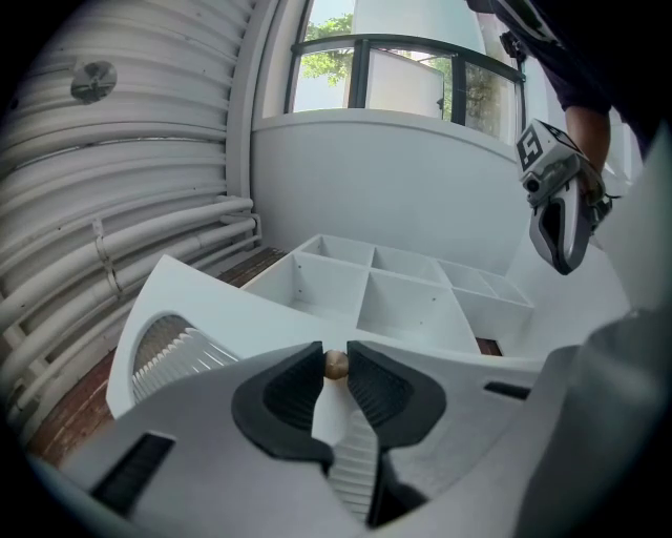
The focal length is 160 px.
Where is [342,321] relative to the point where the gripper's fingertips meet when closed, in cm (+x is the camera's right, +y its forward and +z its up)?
(2.2, 54.4, -17.7)

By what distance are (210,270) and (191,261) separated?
18.6 cm

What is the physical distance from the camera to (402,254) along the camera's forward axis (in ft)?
2.63

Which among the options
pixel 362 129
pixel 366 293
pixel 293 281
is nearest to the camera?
pixel 366 293

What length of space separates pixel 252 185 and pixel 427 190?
1383 mm

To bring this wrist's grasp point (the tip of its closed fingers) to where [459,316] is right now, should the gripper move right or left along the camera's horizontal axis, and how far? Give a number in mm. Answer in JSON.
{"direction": "right", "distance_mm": 369}

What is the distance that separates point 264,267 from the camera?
1.13 meters

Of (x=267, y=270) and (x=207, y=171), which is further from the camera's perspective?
(x=207, y=171)

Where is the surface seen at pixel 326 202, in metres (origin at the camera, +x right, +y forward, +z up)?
(-0.071, 1.105, 0.470)

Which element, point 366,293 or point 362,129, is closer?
point 366,293

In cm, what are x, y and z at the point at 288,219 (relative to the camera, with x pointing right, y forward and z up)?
(-39.2, 125.2, 39.5)

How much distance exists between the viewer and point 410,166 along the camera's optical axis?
33.26 inches

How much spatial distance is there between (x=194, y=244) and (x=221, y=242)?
0.28 metres

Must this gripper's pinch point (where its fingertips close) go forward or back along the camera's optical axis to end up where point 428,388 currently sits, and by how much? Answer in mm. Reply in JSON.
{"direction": "back", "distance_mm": 60}

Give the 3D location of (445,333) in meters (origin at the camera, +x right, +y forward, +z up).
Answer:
(0.377, 0.458, -0.230)

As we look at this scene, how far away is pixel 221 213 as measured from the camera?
0.83 meters

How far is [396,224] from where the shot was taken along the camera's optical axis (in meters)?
1.02

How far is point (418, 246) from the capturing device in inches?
40.62

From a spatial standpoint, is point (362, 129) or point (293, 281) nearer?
point (293, 281)

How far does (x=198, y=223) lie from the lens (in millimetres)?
1004

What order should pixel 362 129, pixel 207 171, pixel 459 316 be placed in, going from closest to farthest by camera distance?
pixel 459 316, pixel 362 129, pixel 207 171

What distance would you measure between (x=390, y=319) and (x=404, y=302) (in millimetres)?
109

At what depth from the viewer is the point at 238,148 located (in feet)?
3.19

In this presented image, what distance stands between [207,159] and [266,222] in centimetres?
73.2

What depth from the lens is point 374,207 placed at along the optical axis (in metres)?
1.02

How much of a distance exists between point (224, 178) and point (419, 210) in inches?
62.89

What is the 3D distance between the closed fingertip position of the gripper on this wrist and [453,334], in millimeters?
492
